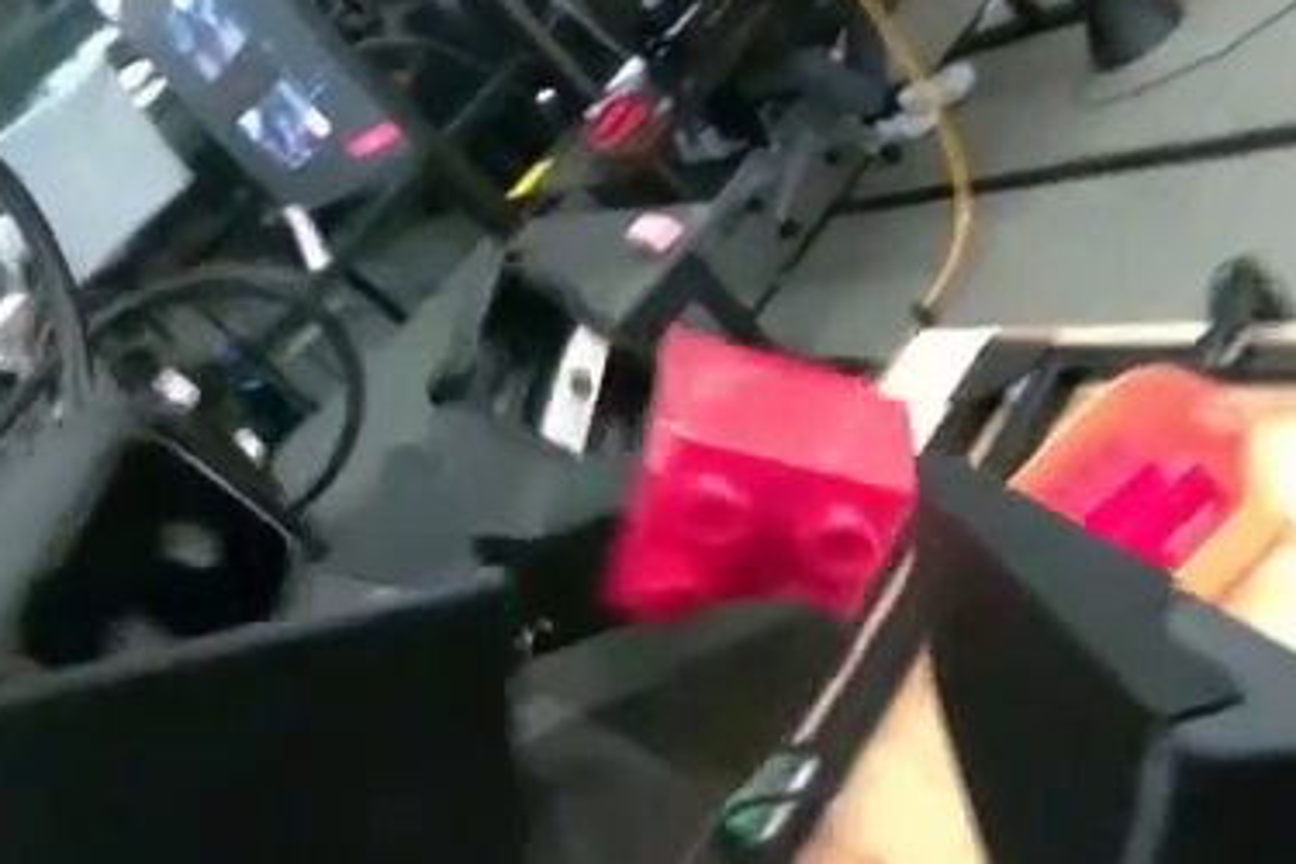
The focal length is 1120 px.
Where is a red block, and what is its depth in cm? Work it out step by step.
Location: (762, 485)
Opposite edges: (744, 601), (804, 359)
Size in the image = √((804 − 744)² + (601 − 359)²) = 249 px
True size ≈ 3.5 cm
Distance = focal length × true size / size in the image = 1120 × 3.5 / 249 = 15.7 cm
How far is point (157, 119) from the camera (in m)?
3.118
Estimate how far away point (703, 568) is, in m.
0.146
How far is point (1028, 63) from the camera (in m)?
3.327
